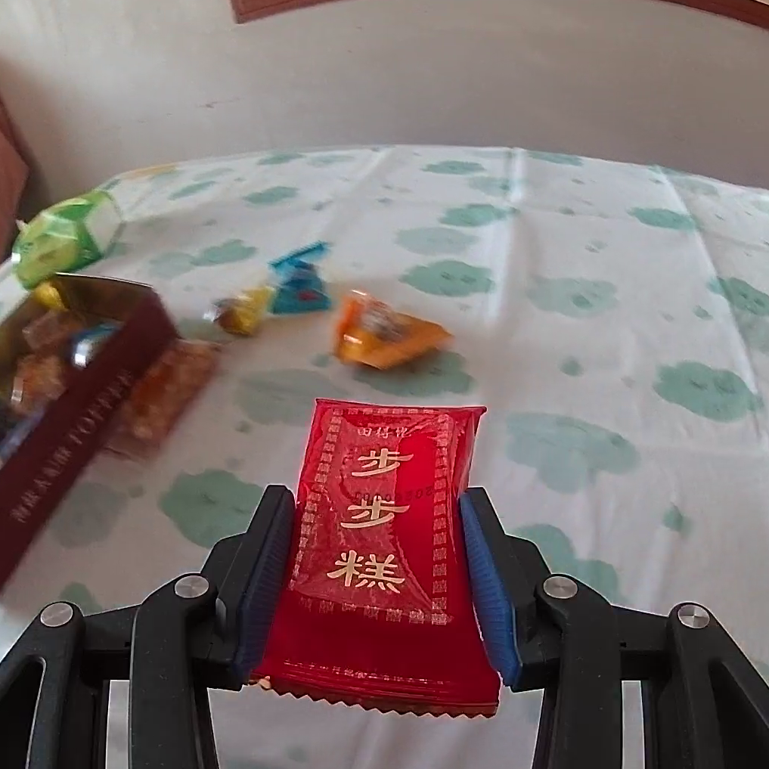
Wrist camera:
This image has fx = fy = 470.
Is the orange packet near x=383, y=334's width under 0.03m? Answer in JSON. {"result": false}
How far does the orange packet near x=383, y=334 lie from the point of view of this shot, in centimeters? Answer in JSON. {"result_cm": 25.2}
